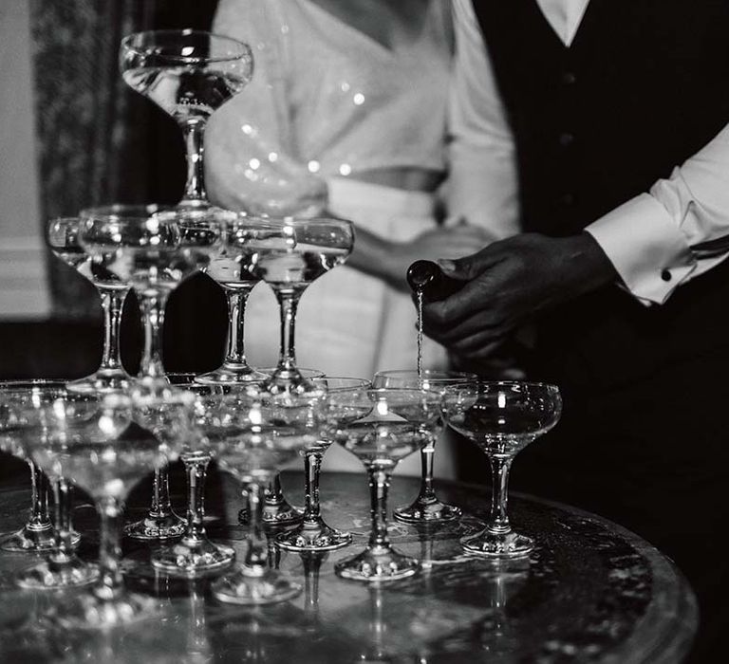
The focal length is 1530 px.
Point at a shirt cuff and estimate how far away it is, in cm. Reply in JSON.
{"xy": [644, 248], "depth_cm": 133.2}
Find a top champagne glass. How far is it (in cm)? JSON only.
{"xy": [187, 84], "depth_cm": 107.3}
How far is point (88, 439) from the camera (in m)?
0.928
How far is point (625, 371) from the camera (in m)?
1.412
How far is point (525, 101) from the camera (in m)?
1.454
